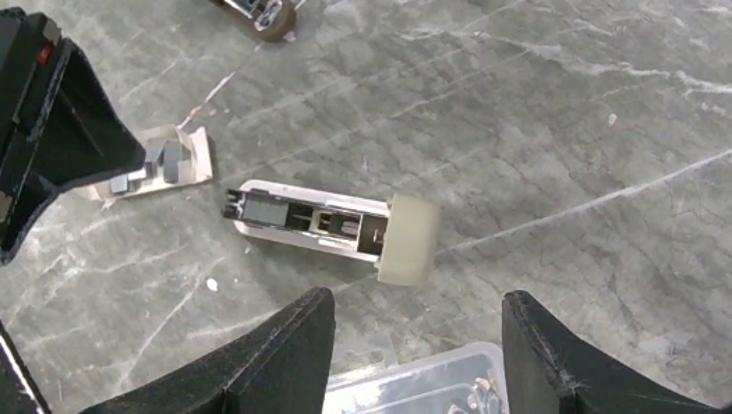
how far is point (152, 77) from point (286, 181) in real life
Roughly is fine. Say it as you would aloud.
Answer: one hundred twelve millimetres
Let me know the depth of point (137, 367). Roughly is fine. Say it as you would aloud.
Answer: three hundred fifty-eight millimetres
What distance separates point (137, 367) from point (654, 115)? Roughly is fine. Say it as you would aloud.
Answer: three hundred seven millimetres
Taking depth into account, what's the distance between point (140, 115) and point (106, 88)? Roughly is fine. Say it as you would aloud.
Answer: thirty-one millimetres
